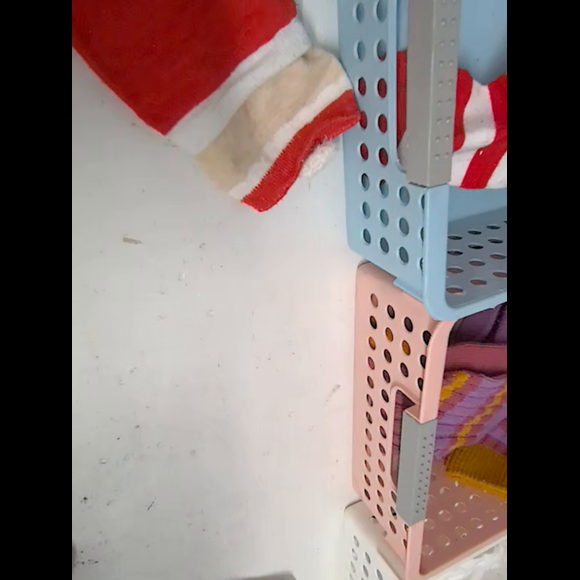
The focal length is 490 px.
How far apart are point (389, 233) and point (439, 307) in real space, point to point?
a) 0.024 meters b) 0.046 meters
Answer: b
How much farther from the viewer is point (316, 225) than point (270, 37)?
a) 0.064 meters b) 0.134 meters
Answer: a
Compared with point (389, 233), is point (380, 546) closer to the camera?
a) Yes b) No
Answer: b
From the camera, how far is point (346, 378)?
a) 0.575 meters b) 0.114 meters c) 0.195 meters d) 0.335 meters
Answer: d
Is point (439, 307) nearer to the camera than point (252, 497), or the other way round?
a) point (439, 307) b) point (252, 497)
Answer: a
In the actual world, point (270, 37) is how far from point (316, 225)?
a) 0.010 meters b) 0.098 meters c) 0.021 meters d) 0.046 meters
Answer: b
